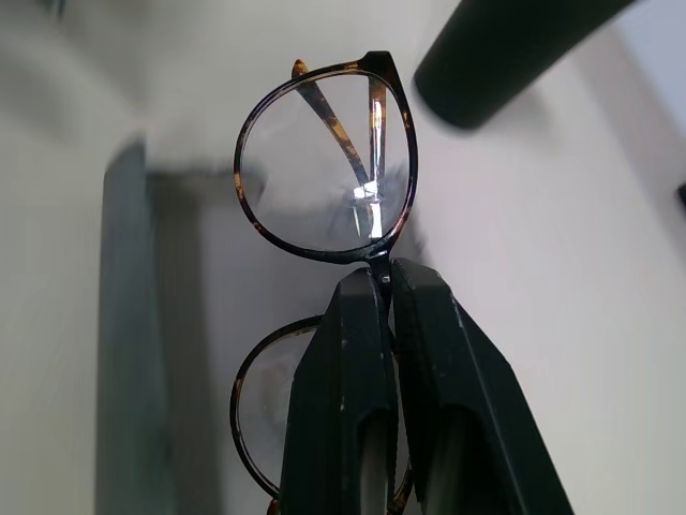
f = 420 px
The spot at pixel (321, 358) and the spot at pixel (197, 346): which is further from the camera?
The spot at pixel (197, 346).
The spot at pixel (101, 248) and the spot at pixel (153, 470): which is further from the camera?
The spot at pixel (101, 248).
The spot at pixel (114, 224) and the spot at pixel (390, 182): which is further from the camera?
The spot at pixel (114, 224).
